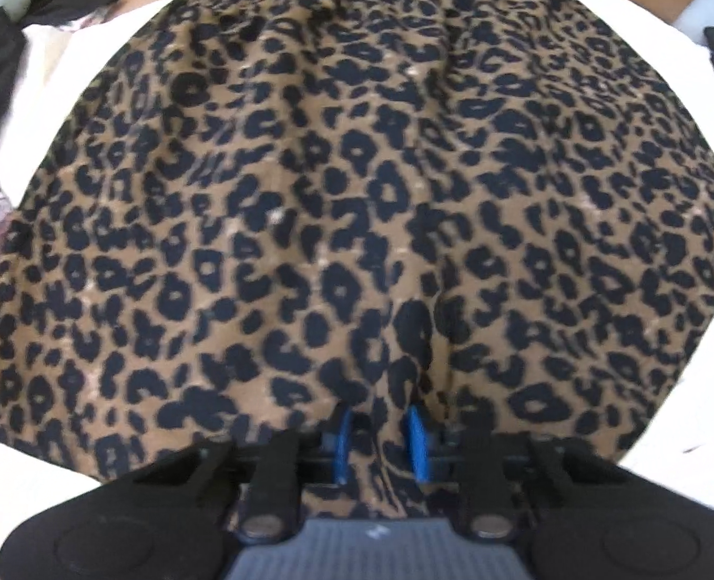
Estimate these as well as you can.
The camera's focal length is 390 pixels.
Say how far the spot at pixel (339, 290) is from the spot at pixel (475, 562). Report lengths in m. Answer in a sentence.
The direct distance between the spot at pixel (339, 290) and the spot at pixel (475, 562) works out to 0.126 m.

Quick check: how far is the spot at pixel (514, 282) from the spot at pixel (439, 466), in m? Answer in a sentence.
Measured point to point, the spot at pixel (514, 282) and the spot at pixel (439, 466) are 0.102 m apart.

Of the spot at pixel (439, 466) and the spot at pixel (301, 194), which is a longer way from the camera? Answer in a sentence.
Between the spot at pixel (439, 466) and the spot at pixel (301, 194), the more distant from the lens is the spot at pixel (301, 194).

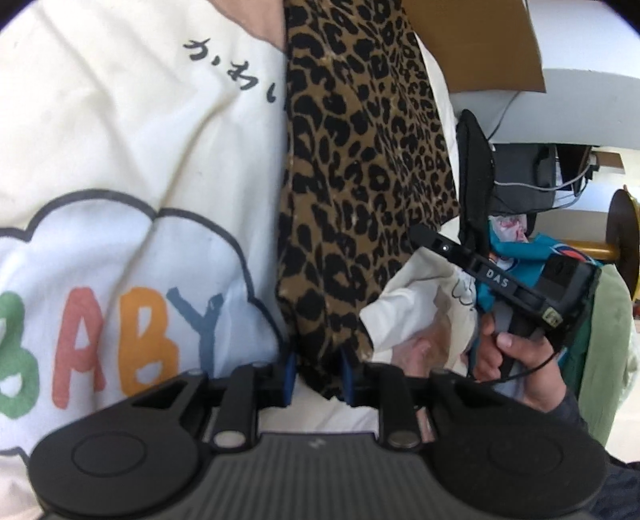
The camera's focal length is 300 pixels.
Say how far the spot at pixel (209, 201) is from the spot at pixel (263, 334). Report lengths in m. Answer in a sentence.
The direct distance between the spot at pixel (209, 201) and the spot at pixel (263, 334) works out to 0.071 m.

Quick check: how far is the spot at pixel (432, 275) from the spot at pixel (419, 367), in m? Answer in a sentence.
Measured point to point, the spot at pixel (432, 275) and the spot at pixel (419, 367) are 0.109 m apart.

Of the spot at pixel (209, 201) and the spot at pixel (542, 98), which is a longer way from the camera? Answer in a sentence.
Between the spot at pixel (209, 201) and the spot at pixel (542, 98), the more distant from the lens is the spot at pixel (542, 98).

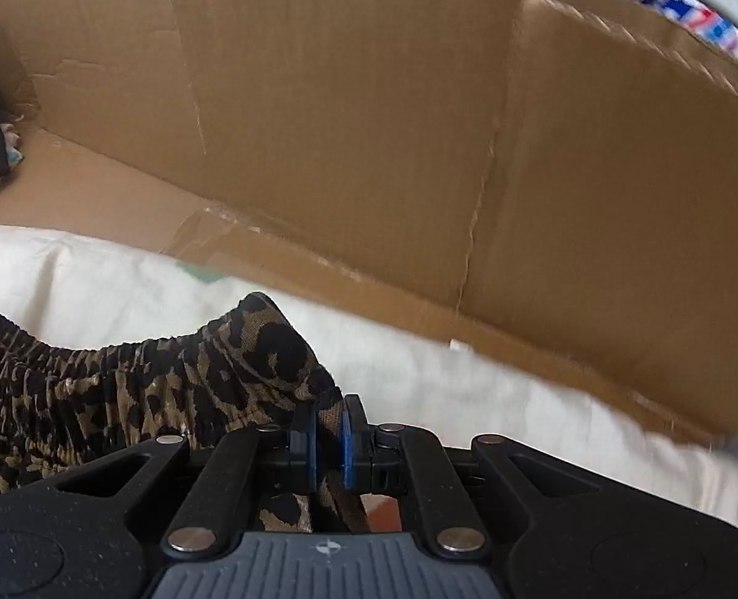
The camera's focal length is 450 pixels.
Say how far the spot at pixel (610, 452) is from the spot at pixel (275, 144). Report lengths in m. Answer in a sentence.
The direct distance between the spot at pixel (610, 452) and the spot at pixel (275, 144) works out to 0.266 m.

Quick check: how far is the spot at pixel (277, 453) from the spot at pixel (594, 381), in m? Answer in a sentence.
Measured point to point, the spot at pixel (277, 453) and the spot at pixel (594, 381) are 0.226 m apart.

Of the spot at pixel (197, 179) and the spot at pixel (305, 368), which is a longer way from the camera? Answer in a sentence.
Between the spot at pixel (197, 179) and the spot at pixel (305, 368), the more distant from the lens is the spot at pixel (197, 179).

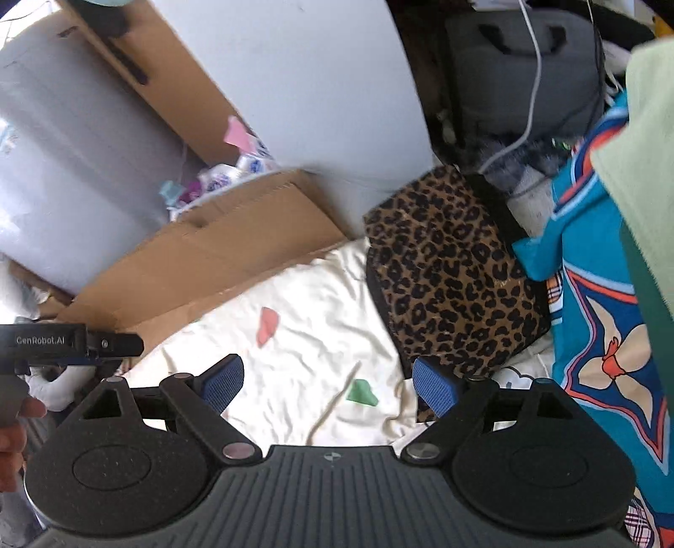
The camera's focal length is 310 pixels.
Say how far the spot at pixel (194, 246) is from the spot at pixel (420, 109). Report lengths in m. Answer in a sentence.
The direct distance between the spot at pixel (194, 246) and the spot at pixel (420, 109) works out to 0.454 m.

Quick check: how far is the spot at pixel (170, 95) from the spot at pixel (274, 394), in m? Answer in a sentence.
Measured point to point, the spot at pixel (170, 95) and the spot at pixel (274, 394) are 0.709 m apart.

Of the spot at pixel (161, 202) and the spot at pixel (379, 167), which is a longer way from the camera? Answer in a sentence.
Between the spot at pixel (161, 202) and the spot at pixel (379, 167), the more distant from the lens is the spot at pixel (161, 202).

